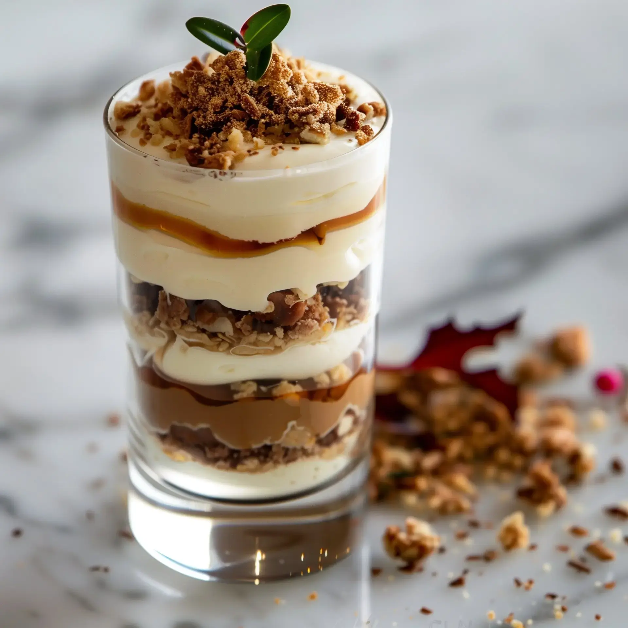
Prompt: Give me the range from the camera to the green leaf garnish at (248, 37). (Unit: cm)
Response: 35.3 cm

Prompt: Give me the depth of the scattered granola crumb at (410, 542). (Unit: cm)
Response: 40.3 cm

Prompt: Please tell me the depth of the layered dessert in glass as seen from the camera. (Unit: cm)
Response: 34.9 cm

